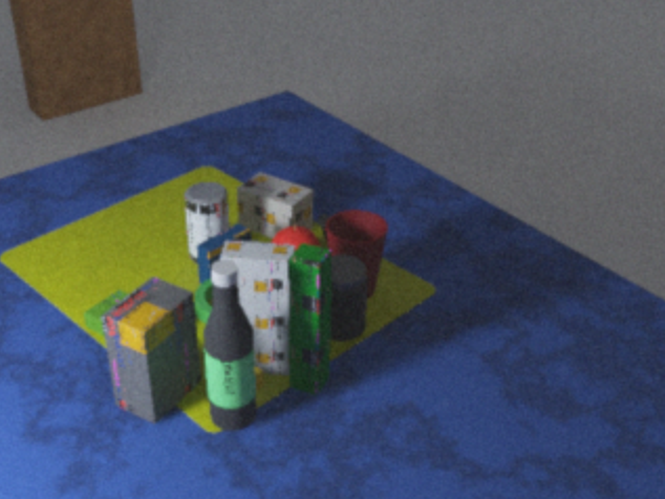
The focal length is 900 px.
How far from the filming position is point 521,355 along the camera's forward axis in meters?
1.268

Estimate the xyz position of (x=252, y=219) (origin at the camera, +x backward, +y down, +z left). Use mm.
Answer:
(-1505, -51, 135)

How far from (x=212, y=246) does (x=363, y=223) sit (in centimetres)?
23.0

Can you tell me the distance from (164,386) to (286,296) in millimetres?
192

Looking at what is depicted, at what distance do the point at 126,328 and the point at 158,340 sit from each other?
43mm

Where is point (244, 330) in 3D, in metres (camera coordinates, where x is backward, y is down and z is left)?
(-1.057, 0.095, 0.105)

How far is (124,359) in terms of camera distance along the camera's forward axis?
43.21 inches

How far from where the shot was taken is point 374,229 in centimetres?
136.0

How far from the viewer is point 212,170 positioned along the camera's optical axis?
1.692 meters

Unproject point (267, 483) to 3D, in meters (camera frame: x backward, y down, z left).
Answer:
(-1.061, 0.277, 0.078)

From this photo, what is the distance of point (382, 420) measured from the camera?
3.788 feet

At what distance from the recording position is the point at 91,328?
4.222 ft

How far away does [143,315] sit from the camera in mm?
1078

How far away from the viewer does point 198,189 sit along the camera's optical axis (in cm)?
138.9

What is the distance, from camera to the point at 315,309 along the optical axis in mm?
1107
